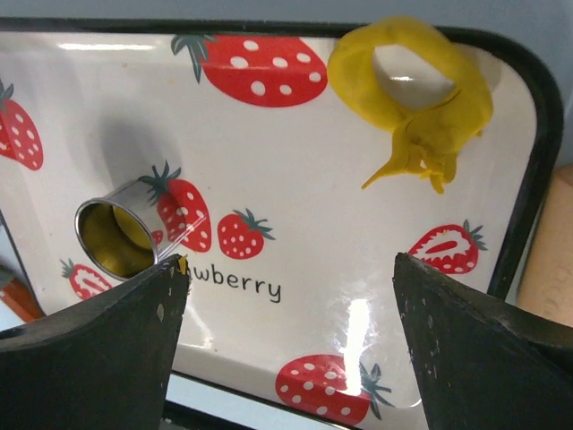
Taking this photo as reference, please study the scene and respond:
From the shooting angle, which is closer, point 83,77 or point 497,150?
point 497,150

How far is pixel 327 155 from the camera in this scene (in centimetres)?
20.0

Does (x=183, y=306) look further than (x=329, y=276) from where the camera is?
No

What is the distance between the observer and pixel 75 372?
7.2 cm

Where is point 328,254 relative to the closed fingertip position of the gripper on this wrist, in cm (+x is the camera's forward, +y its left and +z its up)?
(8.0, -2.3, -0.6)

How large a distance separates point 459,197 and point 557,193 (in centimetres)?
4.1

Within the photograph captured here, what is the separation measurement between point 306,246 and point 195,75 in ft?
0.37

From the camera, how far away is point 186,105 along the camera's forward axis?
215mm

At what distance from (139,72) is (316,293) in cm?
16.8

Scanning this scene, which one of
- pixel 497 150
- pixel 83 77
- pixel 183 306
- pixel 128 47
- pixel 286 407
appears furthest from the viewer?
pixel 286 407

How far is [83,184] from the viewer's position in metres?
0.27

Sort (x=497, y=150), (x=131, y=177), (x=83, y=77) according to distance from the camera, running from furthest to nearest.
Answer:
1. (x=131, y=177)
2. (x=83, y=77)
3. (x=497, y=150)

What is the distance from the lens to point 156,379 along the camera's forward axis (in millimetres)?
114

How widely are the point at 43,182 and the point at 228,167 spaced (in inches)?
6.31

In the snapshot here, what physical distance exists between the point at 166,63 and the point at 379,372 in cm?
23.2

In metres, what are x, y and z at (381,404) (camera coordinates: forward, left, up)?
(0.270, -0.068, -0.134)

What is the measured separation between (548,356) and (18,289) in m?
0.43

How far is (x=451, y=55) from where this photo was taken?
136 millimetres

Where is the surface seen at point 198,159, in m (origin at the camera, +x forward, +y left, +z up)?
(0.230, 0.052, 0.033)

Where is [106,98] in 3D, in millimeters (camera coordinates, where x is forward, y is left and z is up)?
(232, 109, 70)

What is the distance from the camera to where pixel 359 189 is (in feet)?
0.66

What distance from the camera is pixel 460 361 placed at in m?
0.09

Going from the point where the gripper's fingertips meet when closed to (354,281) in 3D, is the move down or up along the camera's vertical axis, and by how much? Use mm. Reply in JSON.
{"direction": "down", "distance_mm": 22}

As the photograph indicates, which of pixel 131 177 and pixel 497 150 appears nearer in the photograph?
pixel 497 150

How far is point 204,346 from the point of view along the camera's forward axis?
1.030ft

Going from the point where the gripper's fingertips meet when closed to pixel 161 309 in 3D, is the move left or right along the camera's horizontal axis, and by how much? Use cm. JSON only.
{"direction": "left", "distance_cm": 4.0}

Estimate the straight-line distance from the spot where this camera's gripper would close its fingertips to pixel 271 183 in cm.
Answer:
8.0
